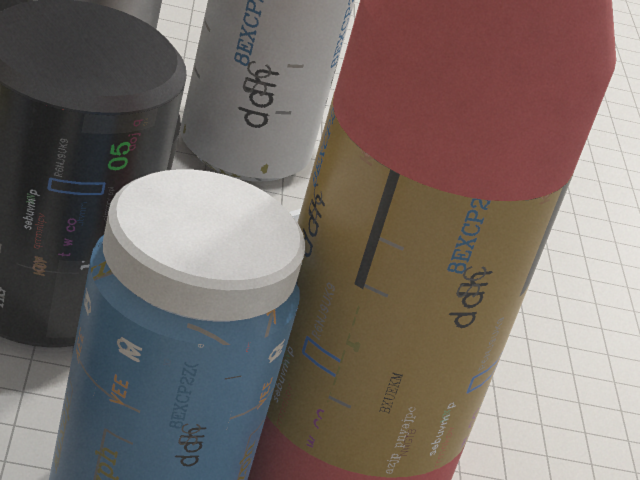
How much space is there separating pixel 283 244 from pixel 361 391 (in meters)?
0.058

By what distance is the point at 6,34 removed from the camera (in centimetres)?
51.7

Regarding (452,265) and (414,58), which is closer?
(414,58)

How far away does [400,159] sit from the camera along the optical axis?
1.389 ft

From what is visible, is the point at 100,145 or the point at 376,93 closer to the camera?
the point at 376,93

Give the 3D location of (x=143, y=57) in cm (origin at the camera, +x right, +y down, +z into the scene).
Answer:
(-6.2, -6.4, 52.7)

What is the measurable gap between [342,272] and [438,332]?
34 millimetres

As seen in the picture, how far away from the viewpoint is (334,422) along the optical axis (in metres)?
0.476

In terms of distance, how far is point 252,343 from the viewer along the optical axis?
1.421 feet

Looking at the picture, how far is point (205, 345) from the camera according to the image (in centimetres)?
42.7

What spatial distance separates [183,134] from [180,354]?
27.2cm

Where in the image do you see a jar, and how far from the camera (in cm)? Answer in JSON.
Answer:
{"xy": [180, 331], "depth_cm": 42.6}

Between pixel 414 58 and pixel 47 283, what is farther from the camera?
pixel 47 283

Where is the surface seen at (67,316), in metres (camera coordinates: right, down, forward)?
(-0.092, 0.028, 0.548)

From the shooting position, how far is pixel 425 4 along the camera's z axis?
1.335 ft

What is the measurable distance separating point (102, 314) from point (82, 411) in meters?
0.038

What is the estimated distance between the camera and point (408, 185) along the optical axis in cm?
42.6

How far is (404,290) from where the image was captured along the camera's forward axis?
44.4 centimetres
